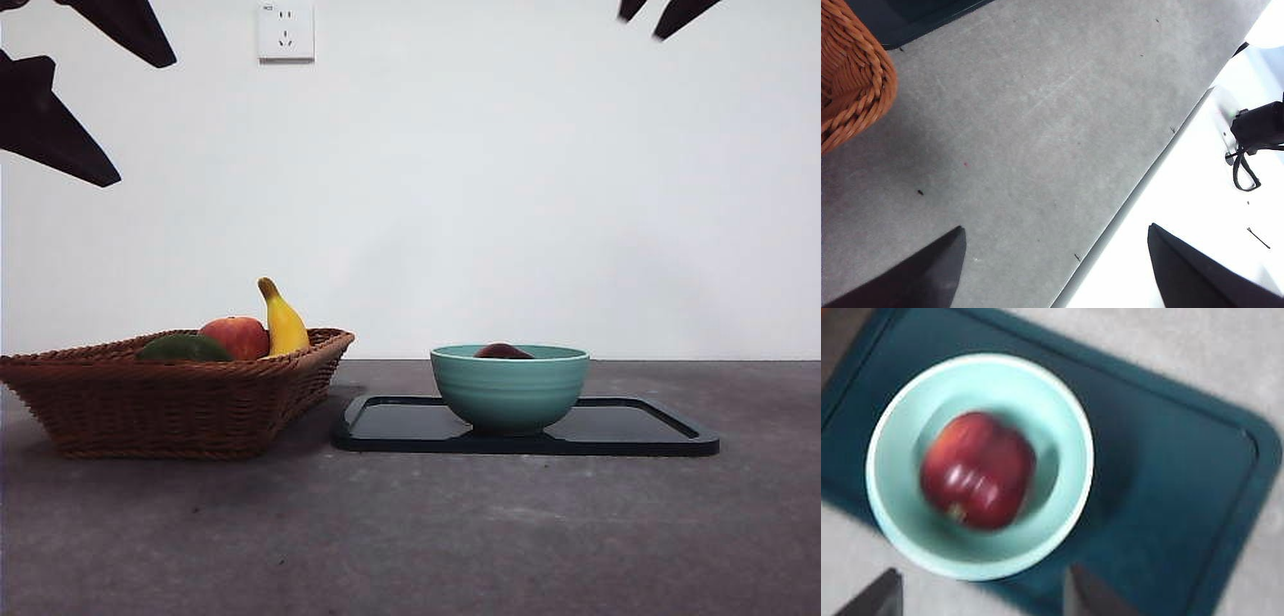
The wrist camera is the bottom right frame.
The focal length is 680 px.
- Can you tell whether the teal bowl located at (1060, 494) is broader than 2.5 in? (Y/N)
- Y.
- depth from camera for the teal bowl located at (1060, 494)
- 37.2 cm.
